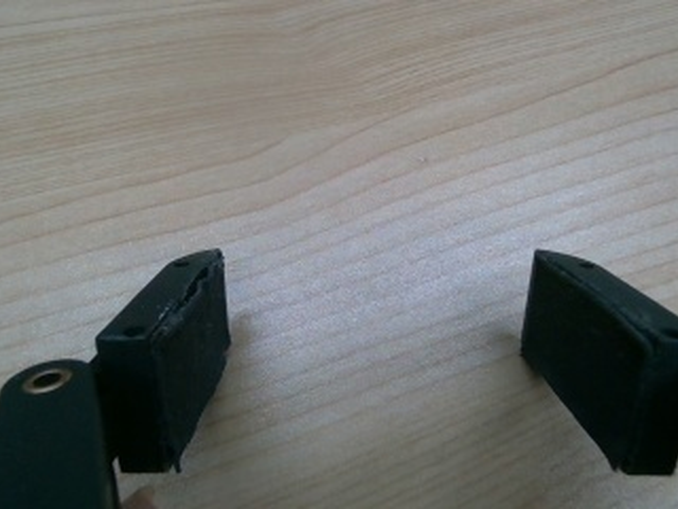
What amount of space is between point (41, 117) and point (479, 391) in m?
0.15

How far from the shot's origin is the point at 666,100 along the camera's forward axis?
14.6 cm

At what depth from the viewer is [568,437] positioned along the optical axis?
0.10 meters

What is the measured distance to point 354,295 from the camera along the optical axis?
0.11 metres

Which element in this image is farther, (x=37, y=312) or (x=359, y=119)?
(x=359, y=119)

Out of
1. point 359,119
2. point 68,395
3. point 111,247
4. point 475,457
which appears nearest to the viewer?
point 68,395

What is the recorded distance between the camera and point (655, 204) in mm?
126

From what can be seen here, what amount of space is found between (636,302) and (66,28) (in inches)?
7.53

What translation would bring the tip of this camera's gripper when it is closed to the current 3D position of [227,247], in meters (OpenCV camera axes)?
(-0.036, -0.009, 0.005)

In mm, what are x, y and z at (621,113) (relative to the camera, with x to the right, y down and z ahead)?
(87, -44, 143)

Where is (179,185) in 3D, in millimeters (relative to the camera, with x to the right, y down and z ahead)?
(-45, -19, 128)

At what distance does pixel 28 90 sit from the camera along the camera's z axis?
0.15 metres

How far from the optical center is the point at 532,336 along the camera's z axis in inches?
3.83

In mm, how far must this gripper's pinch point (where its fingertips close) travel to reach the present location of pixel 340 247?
13

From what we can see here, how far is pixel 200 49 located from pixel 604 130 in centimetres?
13.3

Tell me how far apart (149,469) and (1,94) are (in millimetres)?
140

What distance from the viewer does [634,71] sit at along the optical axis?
0.15 meters

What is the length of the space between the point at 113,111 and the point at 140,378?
0.354ft

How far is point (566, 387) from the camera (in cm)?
8.0

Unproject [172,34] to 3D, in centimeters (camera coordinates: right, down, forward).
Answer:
(-5.9, -7.7, 16.0)

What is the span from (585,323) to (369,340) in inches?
1.83

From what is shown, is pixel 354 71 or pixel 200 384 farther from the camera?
pixel 354 71

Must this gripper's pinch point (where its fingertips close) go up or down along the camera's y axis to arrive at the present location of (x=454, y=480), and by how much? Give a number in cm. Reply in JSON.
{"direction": "down", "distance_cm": 3.8}

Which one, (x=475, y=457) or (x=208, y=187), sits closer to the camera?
(x=475, y=457)

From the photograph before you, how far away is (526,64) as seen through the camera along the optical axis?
0.15 metres

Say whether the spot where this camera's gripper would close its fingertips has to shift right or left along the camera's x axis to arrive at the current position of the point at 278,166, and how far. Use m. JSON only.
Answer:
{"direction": "left", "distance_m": 0.025}

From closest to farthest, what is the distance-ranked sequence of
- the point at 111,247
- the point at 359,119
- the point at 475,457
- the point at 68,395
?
the point at 68,395 < the point at 475,457 < the point at 111,247 < the point at 359,119
